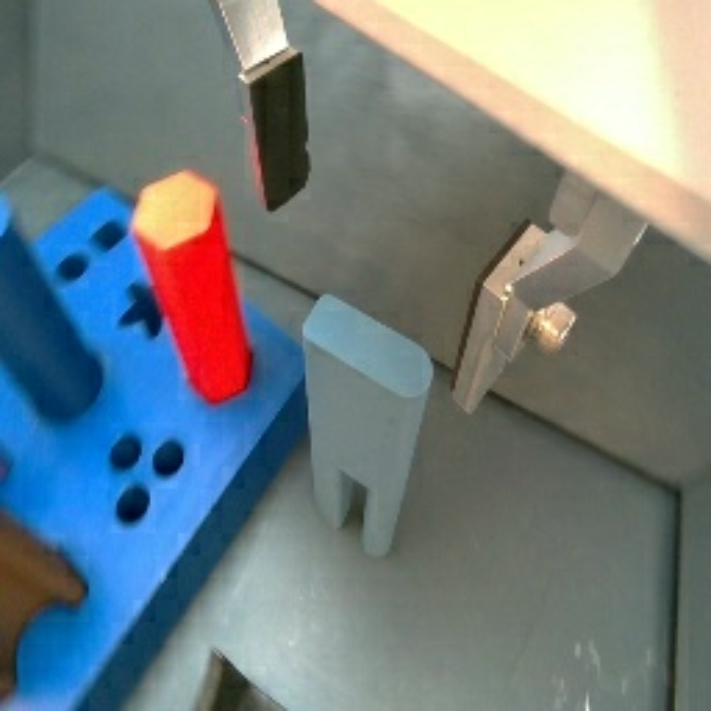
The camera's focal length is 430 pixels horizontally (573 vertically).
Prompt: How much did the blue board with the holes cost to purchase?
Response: The price of the blue board cannot be determined from the photograph.

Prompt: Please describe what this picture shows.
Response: A two-fingered gripper is positioned above a grey surface on which a light grey-blue two-pronged piece stands beside a blue board with shaped holes and several upright pieces, one of them red.

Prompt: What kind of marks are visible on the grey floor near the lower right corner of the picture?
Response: Whitish scuffs or scratches

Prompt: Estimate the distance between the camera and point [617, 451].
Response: 30.7 centimetres

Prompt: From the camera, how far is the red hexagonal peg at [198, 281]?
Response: 21.1 centimetres

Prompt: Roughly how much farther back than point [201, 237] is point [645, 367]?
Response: 9.6 centimetres

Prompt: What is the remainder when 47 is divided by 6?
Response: The remainder is 5.

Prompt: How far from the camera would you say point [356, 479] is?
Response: 22.4 centimetres

